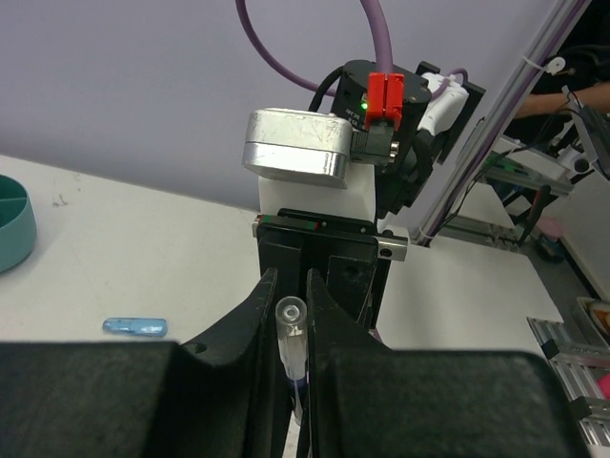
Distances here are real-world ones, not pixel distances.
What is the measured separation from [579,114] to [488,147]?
0.484 feet

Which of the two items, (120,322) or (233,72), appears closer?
(120,322)

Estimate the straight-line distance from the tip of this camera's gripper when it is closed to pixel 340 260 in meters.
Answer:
0.033

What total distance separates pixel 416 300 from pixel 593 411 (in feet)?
1.120

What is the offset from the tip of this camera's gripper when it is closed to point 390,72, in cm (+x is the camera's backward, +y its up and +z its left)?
(-0.8, 9.1, -4.2)

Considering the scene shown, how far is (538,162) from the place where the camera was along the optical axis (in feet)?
2.408

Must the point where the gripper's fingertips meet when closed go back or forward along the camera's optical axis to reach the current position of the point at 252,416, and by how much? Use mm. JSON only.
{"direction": "back", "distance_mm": 73}

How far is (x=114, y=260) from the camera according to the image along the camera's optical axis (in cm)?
61.4

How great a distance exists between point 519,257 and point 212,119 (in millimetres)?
819

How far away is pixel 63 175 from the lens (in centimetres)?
72.6

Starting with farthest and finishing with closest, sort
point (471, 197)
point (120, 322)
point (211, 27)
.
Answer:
point (471, 197) > point (211, 27) > point (120, 322)

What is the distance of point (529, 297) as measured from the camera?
844 millimetres

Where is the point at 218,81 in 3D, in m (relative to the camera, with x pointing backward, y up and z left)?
(-0.674, 0.273, 0.168)

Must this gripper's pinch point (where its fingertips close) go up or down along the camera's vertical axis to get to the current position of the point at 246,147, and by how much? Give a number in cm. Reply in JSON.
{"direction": "up", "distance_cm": 5.7}

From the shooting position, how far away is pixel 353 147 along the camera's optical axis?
0.487 feet

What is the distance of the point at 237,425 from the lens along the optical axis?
6.4cm

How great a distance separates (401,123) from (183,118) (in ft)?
1.995

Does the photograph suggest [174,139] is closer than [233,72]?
No

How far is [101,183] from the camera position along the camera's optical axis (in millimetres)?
740

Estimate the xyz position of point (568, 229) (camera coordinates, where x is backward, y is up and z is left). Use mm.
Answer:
(-2778, 18, -1947)

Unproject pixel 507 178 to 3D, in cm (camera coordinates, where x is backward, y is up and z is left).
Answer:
(-127.0, 18.2, -67.7)

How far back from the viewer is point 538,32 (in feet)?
1.956

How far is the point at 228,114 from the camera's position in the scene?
2.340 feet

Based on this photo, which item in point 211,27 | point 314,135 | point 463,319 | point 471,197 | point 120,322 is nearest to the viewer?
point 314,135

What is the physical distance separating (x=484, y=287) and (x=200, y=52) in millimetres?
747

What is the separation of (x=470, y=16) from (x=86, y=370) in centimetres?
72.7
